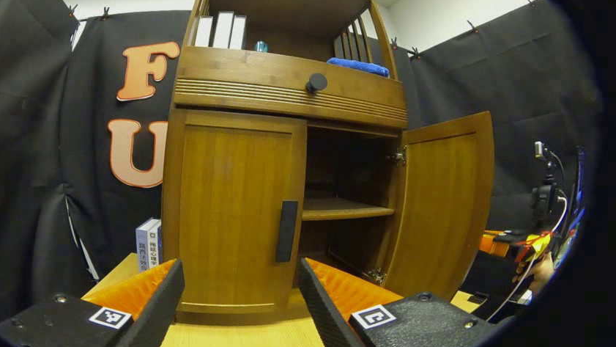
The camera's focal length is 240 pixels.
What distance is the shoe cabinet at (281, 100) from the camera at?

It's roughly 454 millimeters from the lens.

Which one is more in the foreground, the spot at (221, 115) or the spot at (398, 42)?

The spot at (221, 115), it seems.

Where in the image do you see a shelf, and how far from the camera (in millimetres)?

(343, 210), 590 millimeters

